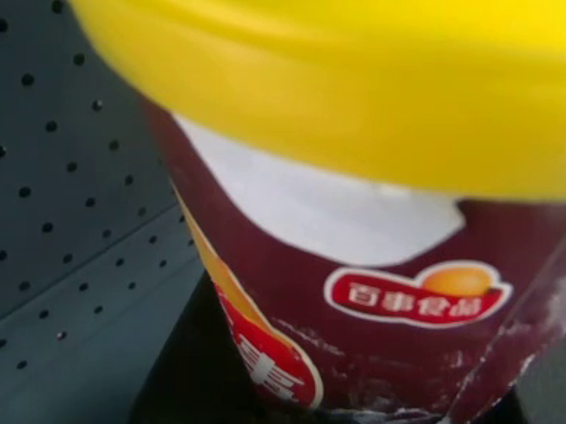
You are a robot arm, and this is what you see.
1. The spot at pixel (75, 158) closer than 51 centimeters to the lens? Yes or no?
Yes
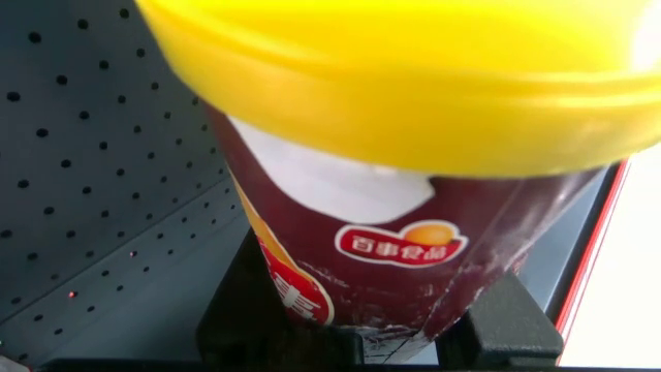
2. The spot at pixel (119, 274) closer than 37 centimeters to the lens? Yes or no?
Yes
